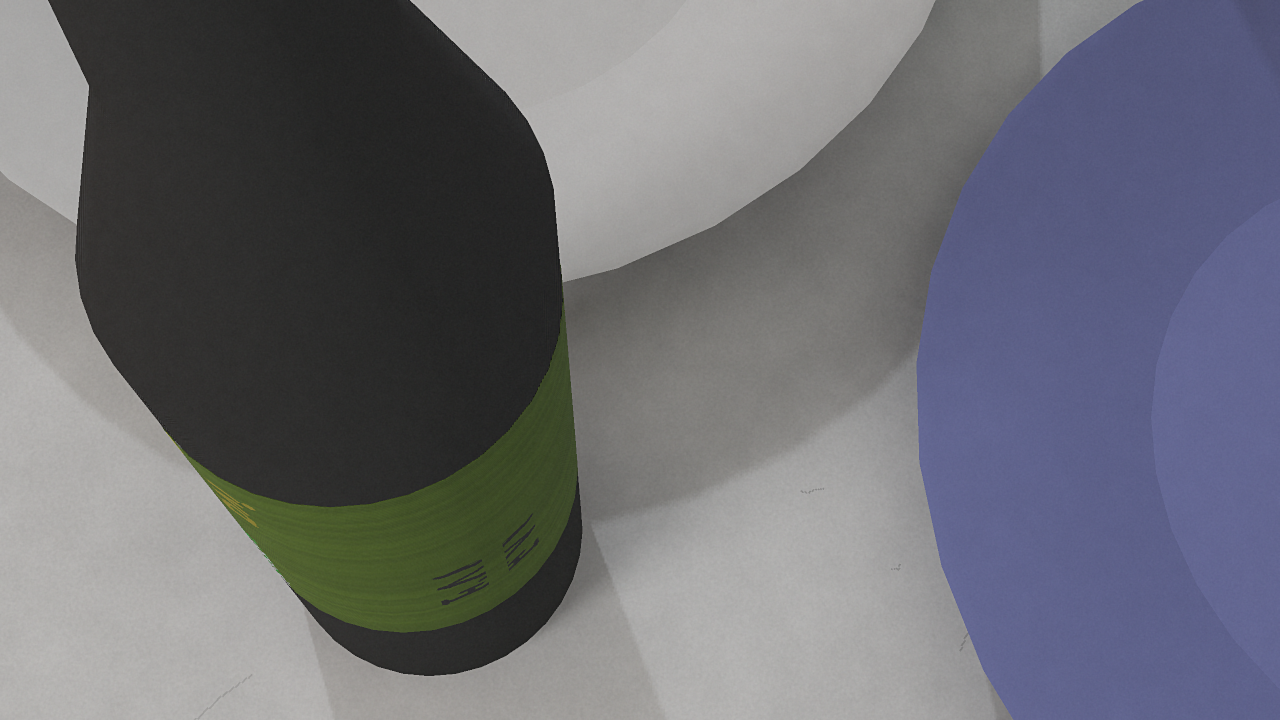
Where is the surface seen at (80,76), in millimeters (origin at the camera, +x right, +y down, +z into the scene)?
(-124, -63, 352)

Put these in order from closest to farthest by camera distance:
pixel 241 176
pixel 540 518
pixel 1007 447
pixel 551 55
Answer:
pixel 241 176
pixel 540 518
pixel 1007 447
pixel 551 55

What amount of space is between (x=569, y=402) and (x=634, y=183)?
0.099 meters

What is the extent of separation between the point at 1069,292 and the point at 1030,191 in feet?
0.077

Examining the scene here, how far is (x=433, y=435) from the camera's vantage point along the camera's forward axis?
0.195m

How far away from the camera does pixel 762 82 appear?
35.0cm

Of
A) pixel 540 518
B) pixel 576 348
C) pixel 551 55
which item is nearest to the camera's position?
pixel 540 518

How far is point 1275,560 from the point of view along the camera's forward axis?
32.2 centimetres

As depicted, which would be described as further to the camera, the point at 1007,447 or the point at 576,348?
the point at 576,348

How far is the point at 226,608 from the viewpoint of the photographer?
1.051 feet

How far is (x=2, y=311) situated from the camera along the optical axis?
0.345 meters

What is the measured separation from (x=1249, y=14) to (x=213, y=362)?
27.0 centimetres

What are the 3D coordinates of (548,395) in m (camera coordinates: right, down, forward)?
(-0.013, 0.005, 0.224)

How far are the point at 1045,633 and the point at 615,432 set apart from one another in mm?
96

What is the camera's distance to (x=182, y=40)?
0.135 meters

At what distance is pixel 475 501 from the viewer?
226 mm

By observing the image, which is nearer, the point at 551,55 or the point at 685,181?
the point at 685,181

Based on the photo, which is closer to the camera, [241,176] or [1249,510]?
[241,176]

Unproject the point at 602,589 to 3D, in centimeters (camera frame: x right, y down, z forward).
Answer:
(-0.8, 4.7, 32.3)

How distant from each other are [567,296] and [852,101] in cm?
7.4

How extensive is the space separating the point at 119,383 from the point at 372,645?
0.089 metres

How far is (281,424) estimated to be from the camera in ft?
0.605

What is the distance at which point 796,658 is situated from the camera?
0.318 meters
